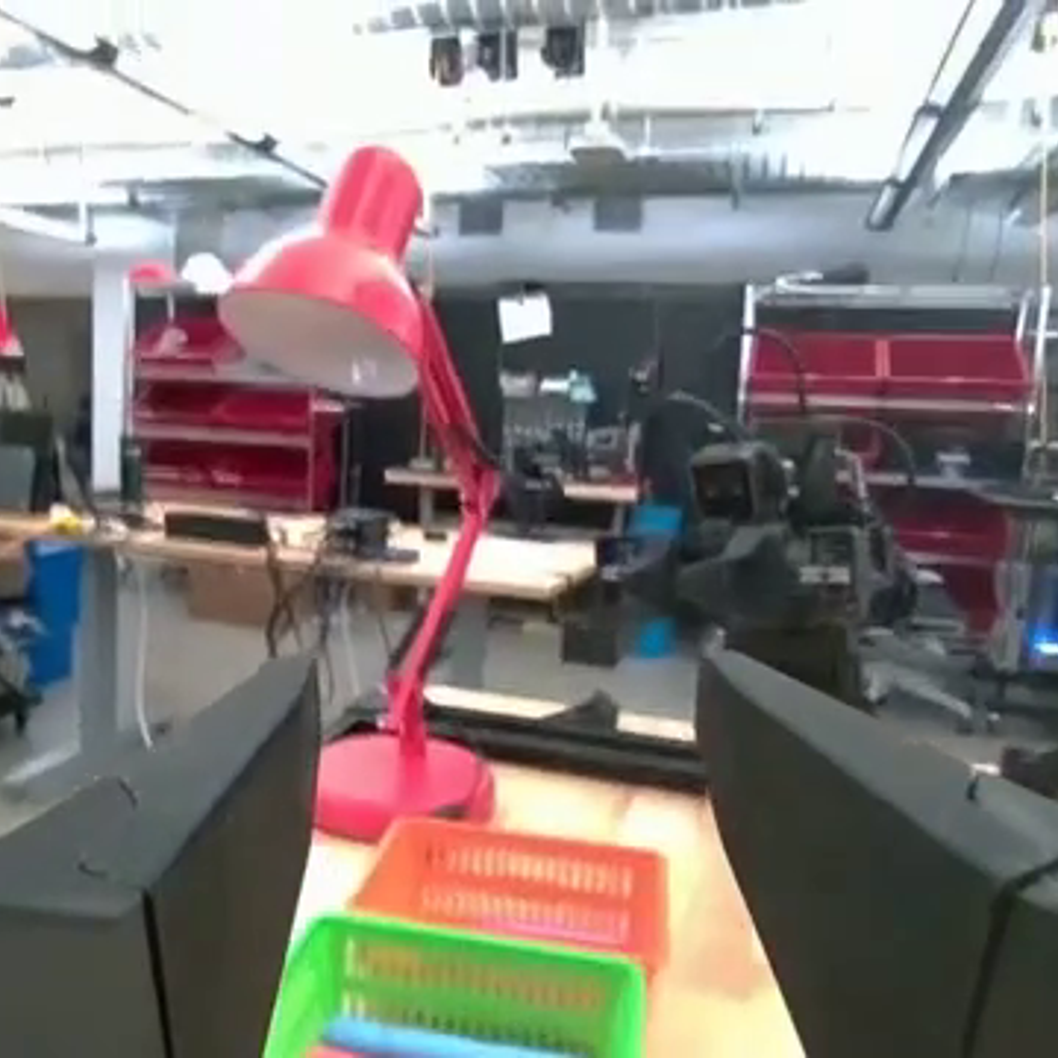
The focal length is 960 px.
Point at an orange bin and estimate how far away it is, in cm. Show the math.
Position in the image: (530, 886)
Opposite edges: (381, 854), (665, 916)
Size in the image = sqrt((665 - 381)^2 + (916 - 854)^2) = 291 px
Real size ≈ 15.2 cm
Distance = focal length * real size / size in the image = 960 * 15.2 / 291 = 50.1 cm
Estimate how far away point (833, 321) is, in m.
4.138
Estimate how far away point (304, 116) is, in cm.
434.6
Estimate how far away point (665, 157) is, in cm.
435.1
